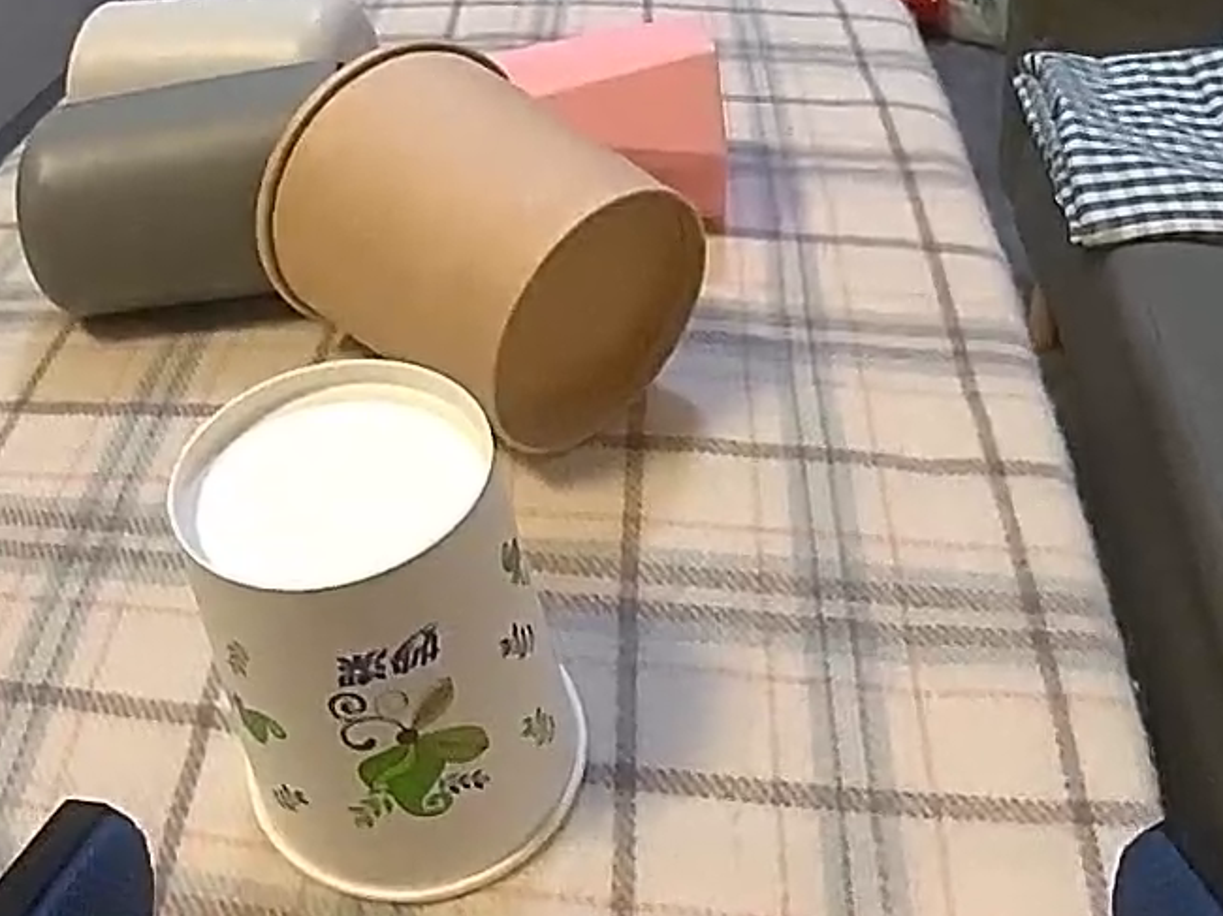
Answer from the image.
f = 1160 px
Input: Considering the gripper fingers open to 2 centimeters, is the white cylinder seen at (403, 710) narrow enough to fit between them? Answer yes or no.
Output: no
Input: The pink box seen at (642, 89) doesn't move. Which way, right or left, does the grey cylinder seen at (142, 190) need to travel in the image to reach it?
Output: right
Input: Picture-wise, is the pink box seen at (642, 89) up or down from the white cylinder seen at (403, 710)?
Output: up
